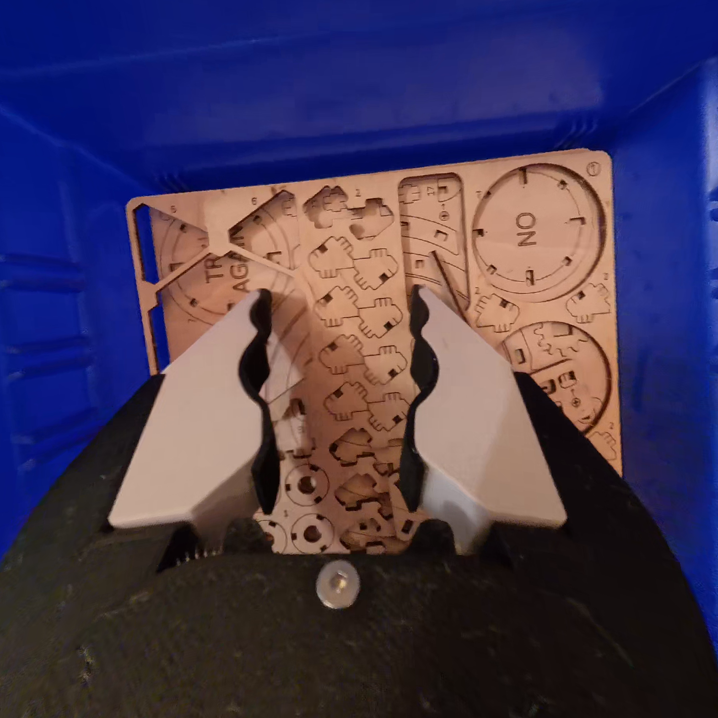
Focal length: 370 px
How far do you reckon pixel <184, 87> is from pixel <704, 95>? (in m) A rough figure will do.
about 0.15 meters

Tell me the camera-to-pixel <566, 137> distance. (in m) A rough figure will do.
about 0.14 meters

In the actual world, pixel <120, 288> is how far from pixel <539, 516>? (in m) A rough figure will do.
about 0.14 meters

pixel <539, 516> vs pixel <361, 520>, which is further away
pixel <361, 520>

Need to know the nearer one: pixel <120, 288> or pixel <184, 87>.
pixel <184, 87>

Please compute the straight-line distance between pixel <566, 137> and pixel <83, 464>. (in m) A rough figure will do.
about 0.19 meters

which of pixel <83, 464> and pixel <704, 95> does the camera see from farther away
pixel <704, 95>

